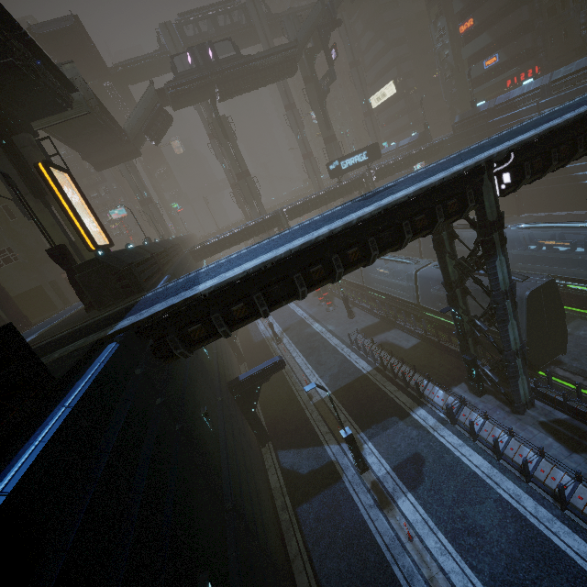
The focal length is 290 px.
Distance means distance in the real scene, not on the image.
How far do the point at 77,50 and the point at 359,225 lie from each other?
176ft

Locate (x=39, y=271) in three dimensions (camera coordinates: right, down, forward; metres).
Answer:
(-22.11, -1.88, 25.59)

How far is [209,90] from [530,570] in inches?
1946

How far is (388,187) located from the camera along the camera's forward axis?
11.8 m

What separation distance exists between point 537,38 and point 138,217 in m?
76.7

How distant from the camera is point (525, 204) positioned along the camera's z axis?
36.5 m

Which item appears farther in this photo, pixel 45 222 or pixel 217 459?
pixel 45 222

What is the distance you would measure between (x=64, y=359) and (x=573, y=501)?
16165mm

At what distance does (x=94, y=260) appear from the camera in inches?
454

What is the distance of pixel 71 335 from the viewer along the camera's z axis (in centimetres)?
911

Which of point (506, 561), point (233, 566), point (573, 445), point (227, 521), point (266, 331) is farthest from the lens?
point (266, 331)

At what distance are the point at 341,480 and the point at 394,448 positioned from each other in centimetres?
313

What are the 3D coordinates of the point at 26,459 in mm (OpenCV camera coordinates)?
(-2996, 1855, 3289)

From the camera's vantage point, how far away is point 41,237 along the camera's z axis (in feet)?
84.6

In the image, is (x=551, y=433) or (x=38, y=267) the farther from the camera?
(x=38, y=267)

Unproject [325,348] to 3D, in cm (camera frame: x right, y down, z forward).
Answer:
(284, 498, 2634)

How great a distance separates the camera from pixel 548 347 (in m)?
15.7

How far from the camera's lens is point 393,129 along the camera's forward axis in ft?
219

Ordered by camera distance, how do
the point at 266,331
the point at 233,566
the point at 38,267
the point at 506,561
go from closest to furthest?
the point at 233,566, the point at 506,561, the point at 38,267, the point at 266,331

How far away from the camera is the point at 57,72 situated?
631 inches

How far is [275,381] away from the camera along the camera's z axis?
24781 mm

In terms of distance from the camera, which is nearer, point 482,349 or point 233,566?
point 233,566

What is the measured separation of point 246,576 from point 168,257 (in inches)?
772
